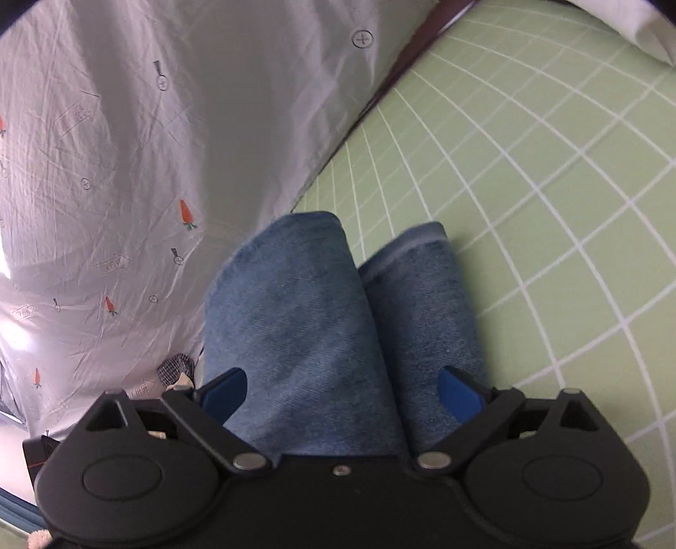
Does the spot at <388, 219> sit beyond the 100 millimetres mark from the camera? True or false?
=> True
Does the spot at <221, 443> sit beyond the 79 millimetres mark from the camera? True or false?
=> False
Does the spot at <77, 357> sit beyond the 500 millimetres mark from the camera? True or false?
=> True
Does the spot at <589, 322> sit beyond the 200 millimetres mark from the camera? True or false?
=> False
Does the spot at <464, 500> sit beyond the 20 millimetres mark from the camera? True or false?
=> True
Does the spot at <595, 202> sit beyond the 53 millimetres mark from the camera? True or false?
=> True
